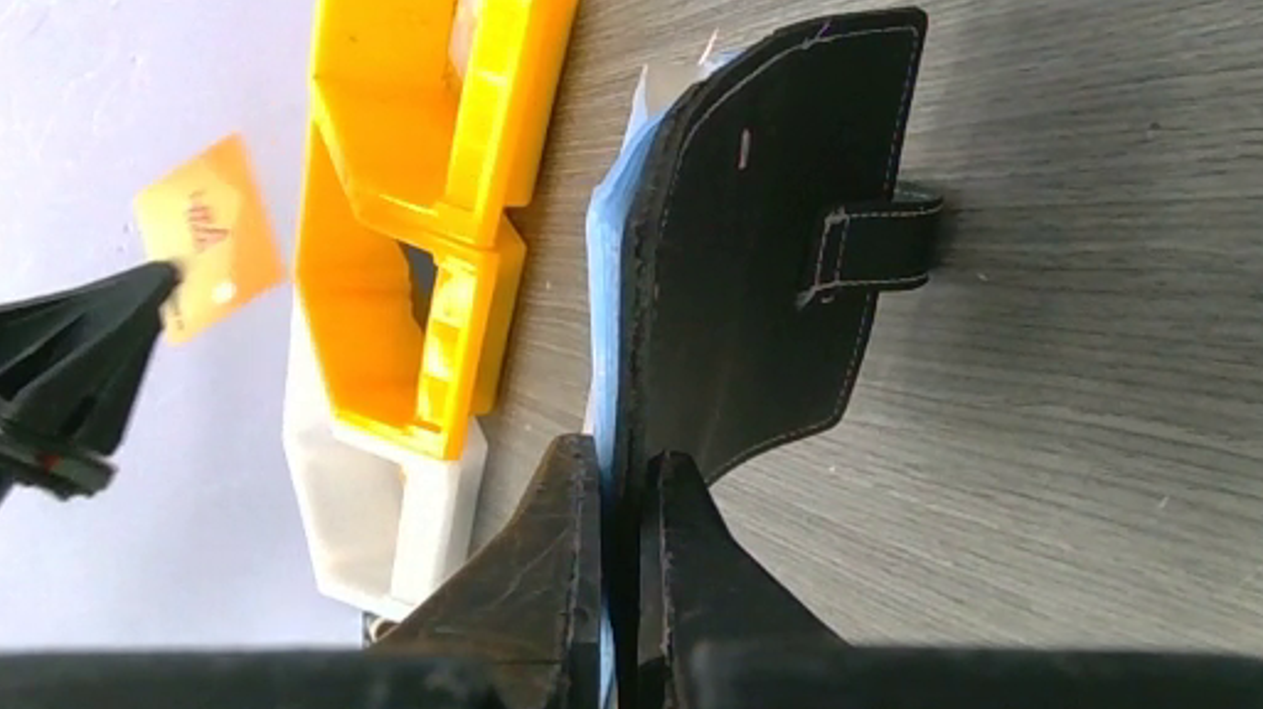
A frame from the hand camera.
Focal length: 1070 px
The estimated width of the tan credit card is 5.2 cm.
